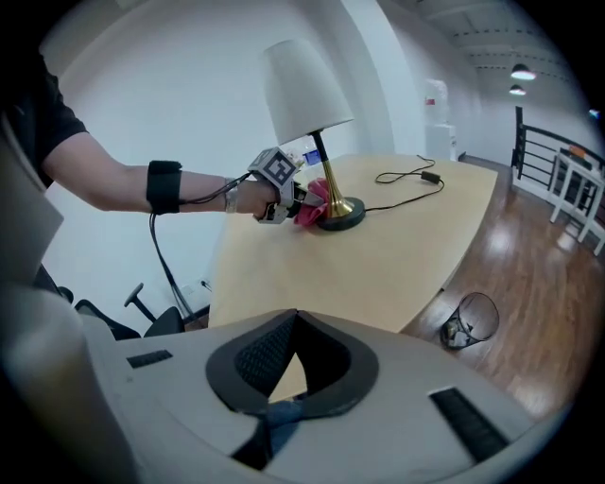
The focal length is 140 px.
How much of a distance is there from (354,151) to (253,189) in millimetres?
1171

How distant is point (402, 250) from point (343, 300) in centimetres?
13.6

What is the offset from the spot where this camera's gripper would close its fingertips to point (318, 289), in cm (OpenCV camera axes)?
(3.8, 2.9, 11.8)

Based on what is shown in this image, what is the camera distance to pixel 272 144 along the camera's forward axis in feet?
2.742

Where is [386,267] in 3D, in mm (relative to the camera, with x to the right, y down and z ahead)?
(140, 45, 206)

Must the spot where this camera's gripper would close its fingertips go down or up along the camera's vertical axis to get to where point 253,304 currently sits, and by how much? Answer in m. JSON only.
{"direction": "down", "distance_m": 0.068}

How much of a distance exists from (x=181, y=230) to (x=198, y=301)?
69.5cm

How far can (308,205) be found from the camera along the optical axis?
346 millimetres

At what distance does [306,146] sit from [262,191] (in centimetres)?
27.1

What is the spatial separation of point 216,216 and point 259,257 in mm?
750

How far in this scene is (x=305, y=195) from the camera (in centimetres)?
32.2

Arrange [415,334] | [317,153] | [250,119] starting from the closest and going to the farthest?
[415,334] → [317,153] → [250,119]

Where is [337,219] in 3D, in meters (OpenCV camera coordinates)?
(0.087, -0.045, 0.319)

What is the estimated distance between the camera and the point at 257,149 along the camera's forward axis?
2.691 ft

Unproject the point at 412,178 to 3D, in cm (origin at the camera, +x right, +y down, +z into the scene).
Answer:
(38.5, -20.8, 38.6)

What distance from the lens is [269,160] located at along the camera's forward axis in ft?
0.816

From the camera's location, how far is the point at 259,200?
285 mm

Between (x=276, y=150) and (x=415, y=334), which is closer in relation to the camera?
(x=415, y=334)

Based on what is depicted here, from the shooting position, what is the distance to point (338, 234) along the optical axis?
31.1 centimetres

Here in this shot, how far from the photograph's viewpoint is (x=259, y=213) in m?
0.301

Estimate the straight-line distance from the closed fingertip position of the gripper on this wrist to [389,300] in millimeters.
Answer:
146

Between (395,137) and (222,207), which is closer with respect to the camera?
(222,207)

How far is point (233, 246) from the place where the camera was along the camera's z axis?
468mm

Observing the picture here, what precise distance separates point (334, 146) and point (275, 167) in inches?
39.17

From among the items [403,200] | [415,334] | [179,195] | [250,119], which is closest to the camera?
[415,334]

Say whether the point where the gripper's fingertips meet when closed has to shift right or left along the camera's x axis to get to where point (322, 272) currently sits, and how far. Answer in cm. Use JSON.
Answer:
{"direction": "right", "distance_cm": 4.9}
